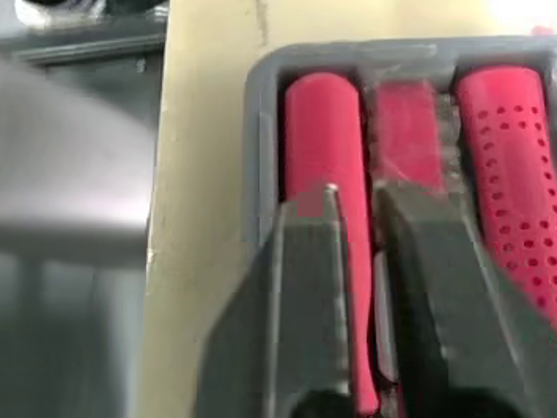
### I need to know which is nearer the camera, the point at <219, 90> or the point at <46, 132>.
Options: the point at <46, 132> | the point at <219, 90>
the point at <219, 90>

### The point at <431, 16> and the point at <439, 102>: distance?
Options: 15.8 cm | 3.9 cm | 2.0 cm | 7.9 cm
3.9 cm

### checking depth order, the point at <194, 283> or the point at <411, 219> nearer the camera?
Options: the point at <411, 219> | the point at <194, 283>
the point at <411, 219>

### What's the z-distance of the point at <205, 146> from the camera?
Options: 17.7 cm | 11.0 cm | 28.5 cm
17.7 cm

### How far into the scene is the point at <439, 102>, counting from the camera?
Options: 30.4 cm | 16.2 cm
16.2 cm

### Measure how far the point at <194, 283> and the point at <205, 146> are from each other.
Options: 5.8 cm | 3.9 cm
3.9 cm

